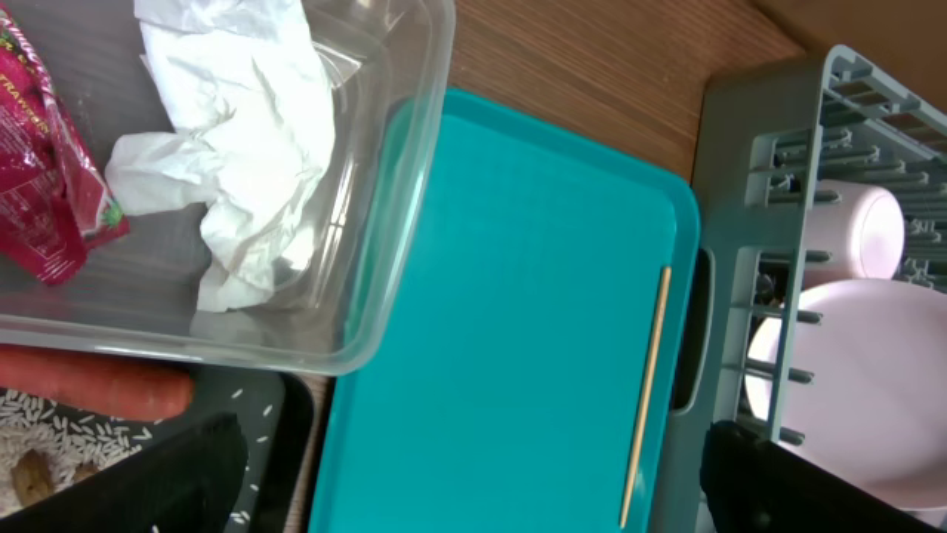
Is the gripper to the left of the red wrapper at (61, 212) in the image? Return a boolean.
false
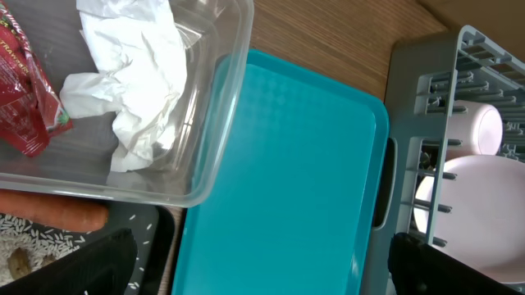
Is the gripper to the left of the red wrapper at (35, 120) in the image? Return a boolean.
false
